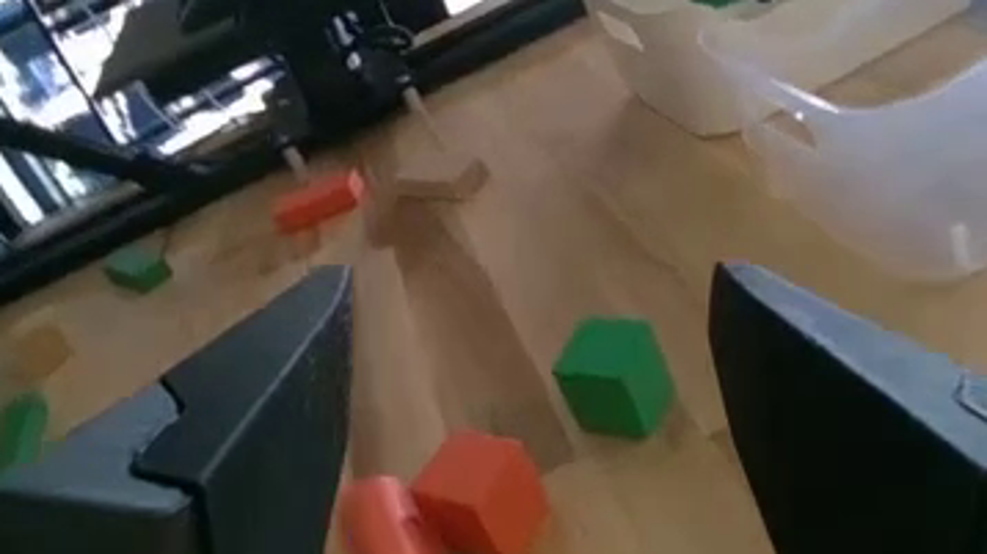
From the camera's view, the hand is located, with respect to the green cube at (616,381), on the left.
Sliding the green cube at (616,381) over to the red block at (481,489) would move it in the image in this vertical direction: down.
